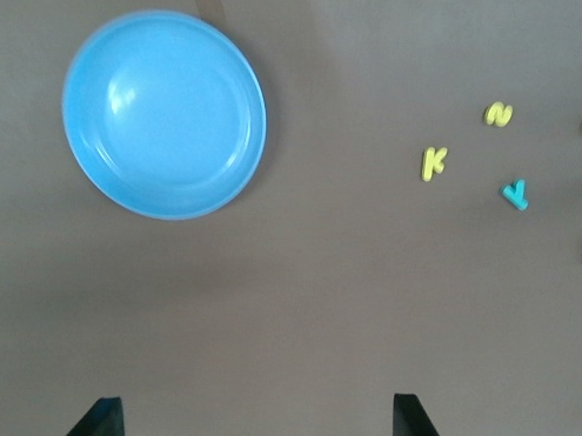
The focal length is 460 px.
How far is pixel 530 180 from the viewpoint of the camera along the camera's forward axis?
504 mm

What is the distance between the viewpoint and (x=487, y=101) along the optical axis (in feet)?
1.572

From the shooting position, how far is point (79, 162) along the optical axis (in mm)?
456

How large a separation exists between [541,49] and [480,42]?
0.212ft

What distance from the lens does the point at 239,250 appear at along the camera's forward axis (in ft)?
1.690

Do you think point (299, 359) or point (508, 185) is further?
point (299, 359)

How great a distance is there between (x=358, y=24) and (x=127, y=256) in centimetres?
34.9

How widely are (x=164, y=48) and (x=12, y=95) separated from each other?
165mm

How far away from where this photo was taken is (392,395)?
0.574m

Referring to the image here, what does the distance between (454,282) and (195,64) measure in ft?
1.231

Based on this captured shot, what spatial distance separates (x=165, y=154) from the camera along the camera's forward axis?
47.7 centimetres

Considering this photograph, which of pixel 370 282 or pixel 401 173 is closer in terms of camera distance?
pixel 401 173

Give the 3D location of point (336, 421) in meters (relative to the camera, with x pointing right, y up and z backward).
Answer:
(0.060, -0.264, -0.583)

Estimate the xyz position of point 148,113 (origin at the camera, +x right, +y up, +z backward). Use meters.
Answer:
(-0.145, 0.106, -0.465)

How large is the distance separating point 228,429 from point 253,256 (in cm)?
24.3

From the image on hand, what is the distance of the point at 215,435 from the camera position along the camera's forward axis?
583mm

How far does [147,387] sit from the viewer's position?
56.1 centimetres

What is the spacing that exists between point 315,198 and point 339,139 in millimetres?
68

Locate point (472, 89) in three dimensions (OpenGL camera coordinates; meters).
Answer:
(0.188, 0.133, -0.476)

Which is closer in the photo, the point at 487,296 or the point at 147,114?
the point at 147,114

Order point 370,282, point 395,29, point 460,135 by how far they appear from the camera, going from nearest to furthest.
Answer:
point 395,29 → point 460,135 → point 370,282

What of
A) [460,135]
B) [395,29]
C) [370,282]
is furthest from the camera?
[370,282]

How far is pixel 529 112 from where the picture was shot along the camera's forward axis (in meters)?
0.484
